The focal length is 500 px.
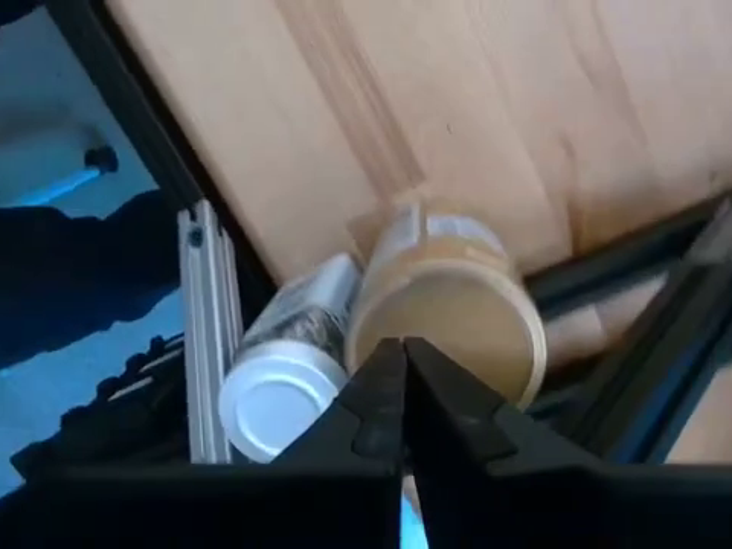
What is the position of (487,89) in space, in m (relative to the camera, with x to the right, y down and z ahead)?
(0.055, -0.084, 0.226)

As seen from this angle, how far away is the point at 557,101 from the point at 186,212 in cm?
18.9

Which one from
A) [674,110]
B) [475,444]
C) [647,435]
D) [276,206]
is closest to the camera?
[475,444]

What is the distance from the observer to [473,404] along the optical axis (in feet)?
0.241

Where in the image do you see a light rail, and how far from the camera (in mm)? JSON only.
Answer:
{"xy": [208, 307], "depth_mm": 226}

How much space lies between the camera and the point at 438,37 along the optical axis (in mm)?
222

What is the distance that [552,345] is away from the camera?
247mm

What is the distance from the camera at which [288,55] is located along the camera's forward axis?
0.236 metres

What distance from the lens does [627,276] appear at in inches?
8.89

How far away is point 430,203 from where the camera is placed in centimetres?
24.6

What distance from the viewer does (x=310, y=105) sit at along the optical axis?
242 millimetres

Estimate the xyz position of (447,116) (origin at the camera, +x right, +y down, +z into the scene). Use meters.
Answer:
(0.038, -0.073, 0.232)

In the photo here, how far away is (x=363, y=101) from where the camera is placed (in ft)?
0.777

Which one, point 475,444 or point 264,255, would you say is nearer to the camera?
point 475,444

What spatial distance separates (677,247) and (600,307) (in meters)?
0.042

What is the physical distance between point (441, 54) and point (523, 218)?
0.280ft

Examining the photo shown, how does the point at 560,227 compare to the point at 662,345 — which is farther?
the point at 560,227

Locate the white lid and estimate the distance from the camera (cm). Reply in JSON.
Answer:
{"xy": [273, 404], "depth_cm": 17.1}

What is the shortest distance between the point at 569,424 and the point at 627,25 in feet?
0.563
